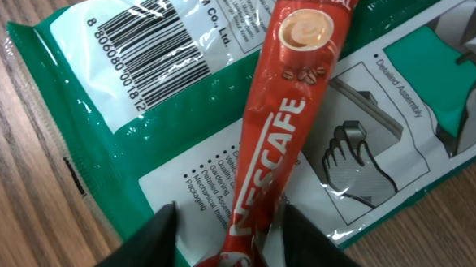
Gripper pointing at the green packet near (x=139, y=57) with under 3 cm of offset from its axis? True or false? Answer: False.
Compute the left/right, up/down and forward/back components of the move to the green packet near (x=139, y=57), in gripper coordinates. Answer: Left by 3.4 cm / up by 5.2 cm / forward by 2.7 cm.
